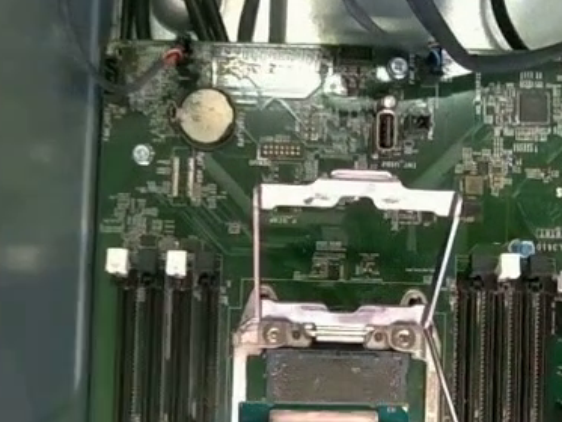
What's the length of the vector from the point at (x=59, y=348) to the point at (x=458, y=323) in cm? Leave out the unit.
Answer:
14.0
How far away does the point at (x=371, y=47) sit from the point where this was shot in cm? Leave out the unit.
Answer:
22.6
How far is the point at (x=458, y=323) from me, looking through this camera in cm? Leave out the unit.
Answer:
21.7
Estimate the camera's range to the point at (x=461, y=333). (Unit: cm) Leave out the unit.
Answer:
21.6
